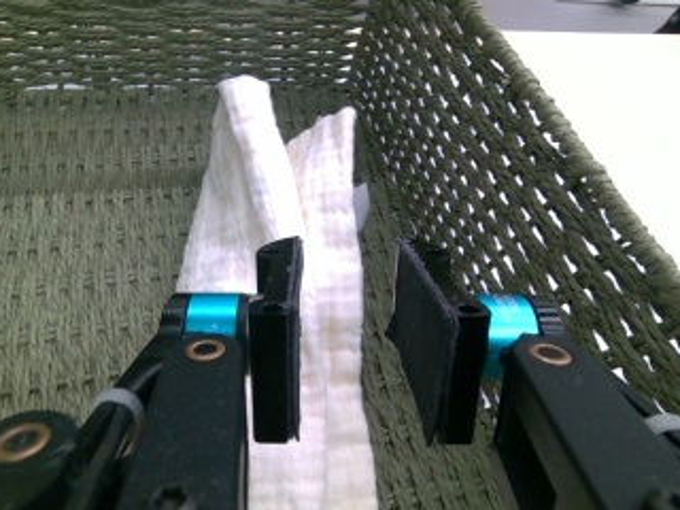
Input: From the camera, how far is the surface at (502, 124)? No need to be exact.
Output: 19 cm
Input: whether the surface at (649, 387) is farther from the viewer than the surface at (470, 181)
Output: No
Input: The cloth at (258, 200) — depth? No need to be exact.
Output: 19 cm
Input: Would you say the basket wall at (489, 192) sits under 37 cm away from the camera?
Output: Yes
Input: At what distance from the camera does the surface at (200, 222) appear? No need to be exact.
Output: 22 cm
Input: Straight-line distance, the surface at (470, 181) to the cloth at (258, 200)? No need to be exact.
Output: 9 cm
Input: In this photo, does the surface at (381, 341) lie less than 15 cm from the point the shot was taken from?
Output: No
